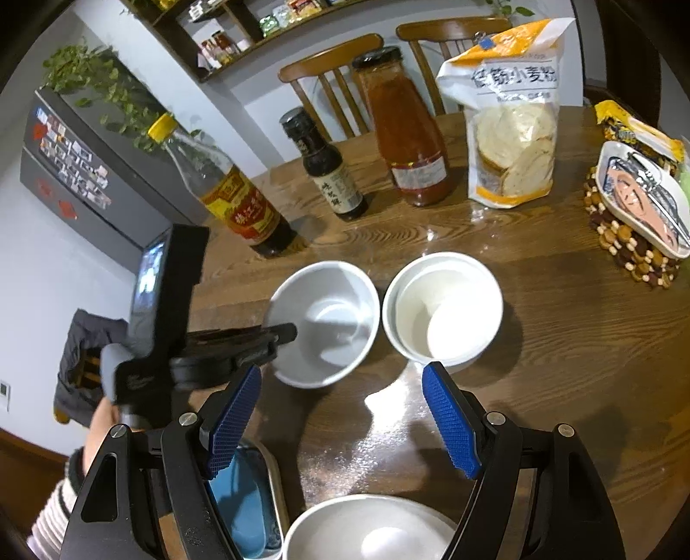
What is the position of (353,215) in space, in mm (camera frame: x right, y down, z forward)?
(13, -99, 321)

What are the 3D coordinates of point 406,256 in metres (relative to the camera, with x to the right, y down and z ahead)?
(0.066, -0.040, 0.270)

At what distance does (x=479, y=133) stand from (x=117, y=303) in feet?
6.727

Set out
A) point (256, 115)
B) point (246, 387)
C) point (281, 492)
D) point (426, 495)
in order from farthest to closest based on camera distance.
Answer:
point (256, 115) > point (281, 492) > point (426, 495) > point (246, 387)

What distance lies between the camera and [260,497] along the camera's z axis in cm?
17.7

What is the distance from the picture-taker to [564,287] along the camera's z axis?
0.181m

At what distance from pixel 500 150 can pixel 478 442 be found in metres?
0.233

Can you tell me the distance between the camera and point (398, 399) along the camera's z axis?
20.8 centimetres

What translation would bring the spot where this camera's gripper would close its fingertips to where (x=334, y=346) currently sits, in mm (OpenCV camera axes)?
(-9, 11, 114)

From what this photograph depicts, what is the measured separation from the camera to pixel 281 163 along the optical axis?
4.347 ft

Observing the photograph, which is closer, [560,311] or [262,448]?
[560,311]

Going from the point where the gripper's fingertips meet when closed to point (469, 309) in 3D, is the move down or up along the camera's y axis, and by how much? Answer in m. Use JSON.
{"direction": "up", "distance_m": 0.026}

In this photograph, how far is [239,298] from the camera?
356mm

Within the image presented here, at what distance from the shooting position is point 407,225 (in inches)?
11.36

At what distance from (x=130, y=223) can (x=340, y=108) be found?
1.102 metres

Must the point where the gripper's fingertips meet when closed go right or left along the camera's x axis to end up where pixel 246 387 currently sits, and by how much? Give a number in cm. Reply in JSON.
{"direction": "left", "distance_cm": 4.0}

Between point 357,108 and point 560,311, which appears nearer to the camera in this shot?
point 560,311

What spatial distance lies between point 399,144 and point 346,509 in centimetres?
31.0

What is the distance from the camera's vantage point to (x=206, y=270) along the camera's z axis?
0.439 m

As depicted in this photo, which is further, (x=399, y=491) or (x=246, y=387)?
(x=399, y=491)

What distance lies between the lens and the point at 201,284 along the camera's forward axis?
0.423 meters

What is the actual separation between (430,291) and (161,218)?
3.916ft

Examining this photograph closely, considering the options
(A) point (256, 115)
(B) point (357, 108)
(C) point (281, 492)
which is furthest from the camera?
(A) point (256, 115)

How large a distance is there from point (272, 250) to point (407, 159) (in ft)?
0.691

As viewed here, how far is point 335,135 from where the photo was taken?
3.627ft

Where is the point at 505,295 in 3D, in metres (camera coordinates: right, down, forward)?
(0.145, 0.000, 0.206)

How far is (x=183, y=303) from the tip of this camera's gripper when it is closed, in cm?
9.9
